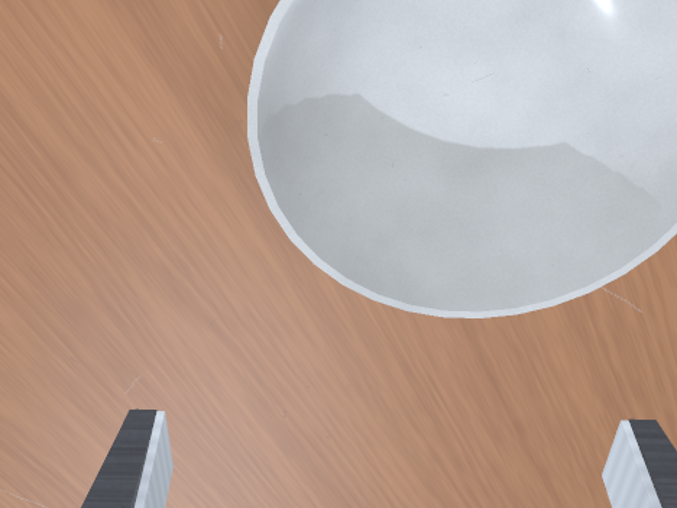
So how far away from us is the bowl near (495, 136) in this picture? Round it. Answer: 28 centimeters.
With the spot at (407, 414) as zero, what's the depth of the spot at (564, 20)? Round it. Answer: -11 centimeters.
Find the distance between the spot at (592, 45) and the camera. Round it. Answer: 26 centimeters.
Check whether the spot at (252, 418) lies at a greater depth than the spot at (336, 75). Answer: Yes.
